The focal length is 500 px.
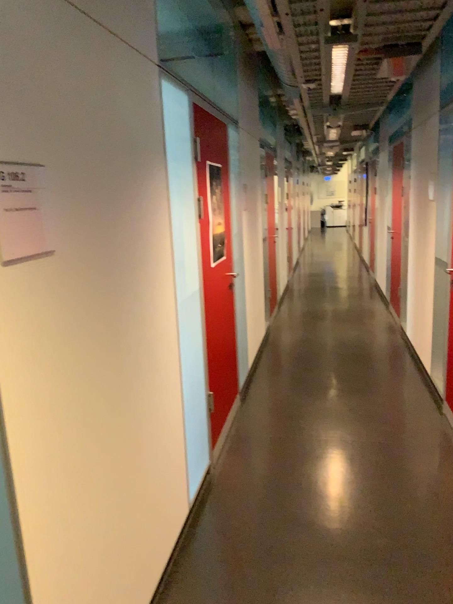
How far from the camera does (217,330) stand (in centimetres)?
331

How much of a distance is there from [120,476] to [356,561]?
119 centimetres

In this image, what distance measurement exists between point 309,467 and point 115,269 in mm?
1915

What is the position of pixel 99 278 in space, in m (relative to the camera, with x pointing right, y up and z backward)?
(-0.39, 0.05, -1.53)

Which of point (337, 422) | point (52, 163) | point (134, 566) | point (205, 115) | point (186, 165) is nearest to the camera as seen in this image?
point (52, 163)

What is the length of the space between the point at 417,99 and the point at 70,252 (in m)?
3.85

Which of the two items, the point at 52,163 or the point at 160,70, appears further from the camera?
the point at 160,70

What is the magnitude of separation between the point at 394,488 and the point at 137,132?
2261 mm

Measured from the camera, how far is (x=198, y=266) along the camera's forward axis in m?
2.83

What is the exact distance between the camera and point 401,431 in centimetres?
336

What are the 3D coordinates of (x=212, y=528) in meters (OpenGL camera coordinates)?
(-0.06, -1.15, -2.45)

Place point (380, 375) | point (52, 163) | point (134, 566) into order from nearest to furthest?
point (52, 163) → point (134, 566) → point (380, 375)

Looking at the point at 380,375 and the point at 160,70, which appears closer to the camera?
the point at 160,70

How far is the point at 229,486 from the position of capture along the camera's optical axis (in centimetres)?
280

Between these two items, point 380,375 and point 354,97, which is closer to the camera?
point 354,97

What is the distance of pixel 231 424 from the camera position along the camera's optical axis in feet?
11.6

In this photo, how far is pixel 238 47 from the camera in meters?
3.91

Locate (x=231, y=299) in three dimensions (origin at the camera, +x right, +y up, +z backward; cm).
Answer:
(4, -3, -354)

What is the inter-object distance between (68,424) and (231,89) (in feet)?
10.8

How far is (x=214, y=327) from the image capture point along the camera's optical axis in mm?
3277

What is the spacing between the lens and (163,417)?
206 cm

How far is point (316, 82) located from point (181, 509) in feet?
8.56

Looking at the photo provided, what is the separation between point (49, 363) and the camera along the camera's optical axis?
1.25 m
